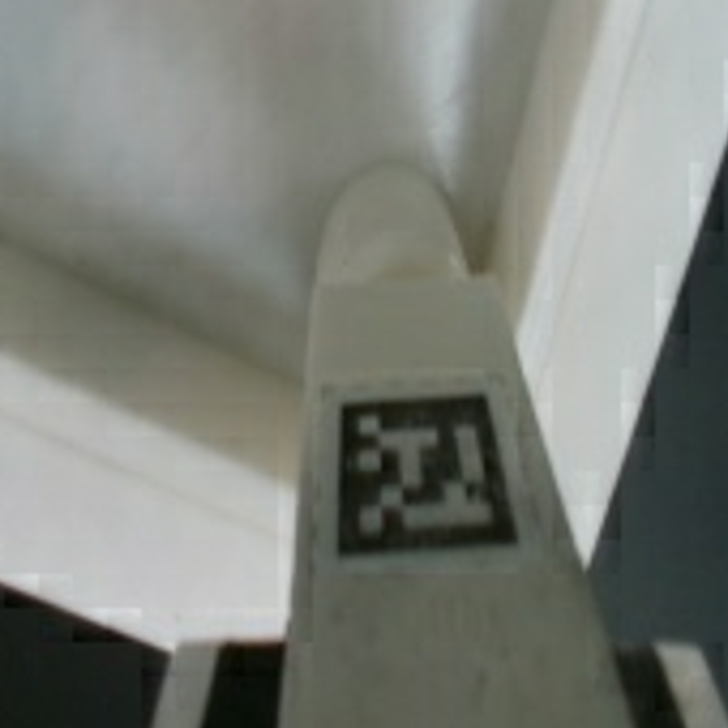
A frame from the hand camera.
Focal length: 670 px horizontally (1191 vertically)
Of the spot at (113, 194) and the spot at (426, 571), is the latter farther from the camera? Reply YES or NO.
NO

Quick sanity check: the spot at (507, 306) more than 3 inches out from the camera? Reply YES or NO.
YES

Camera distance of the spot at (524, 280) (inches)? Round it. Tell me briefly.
Looks like 5 inches.

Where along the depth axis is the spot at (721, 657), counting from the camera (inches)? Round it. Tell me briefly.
Around 7 inches.

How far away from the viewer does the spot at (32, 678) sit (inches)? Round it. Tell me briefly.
About 7 inches from the camera.

